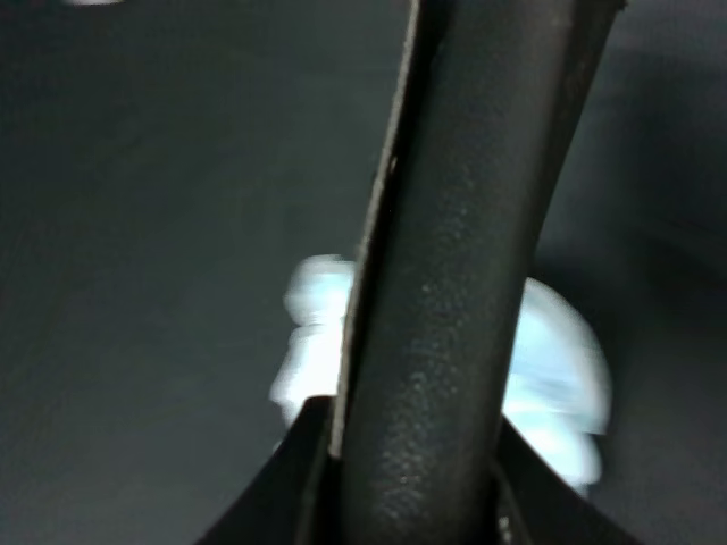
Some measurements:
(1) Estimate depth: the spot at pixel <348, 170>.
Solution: Approximately 40 cm
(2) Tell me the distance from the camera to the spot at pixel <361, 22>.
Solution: Approximately 41 cm
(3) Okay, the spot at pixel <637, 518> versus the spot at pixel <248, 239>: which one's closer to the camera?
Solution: The spot at pixel <637, 518>
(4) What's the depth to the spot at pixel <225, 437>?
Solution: Approximately 38 cm
